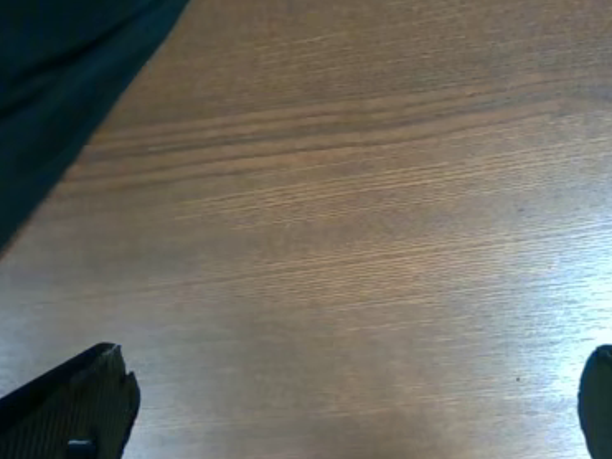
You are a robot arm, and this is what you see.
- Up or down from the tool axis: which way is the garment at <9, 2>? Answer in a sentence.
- For pointing at the garment at <9, 2>, the required vertical shift in the tool frame is up.
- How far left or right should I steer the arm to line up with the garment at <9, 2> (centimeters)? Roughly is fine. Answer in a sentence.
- The side-to-side move that centers the gripper on the garment at <9, 2> is 21 centimeters to the left.
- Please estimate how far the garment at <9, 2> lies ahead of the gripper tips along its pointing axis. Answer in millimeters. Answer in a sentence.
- The forward offset of the garment at <9, 2> from the gripper's fingertips along the tool axis is 265 millimeters.
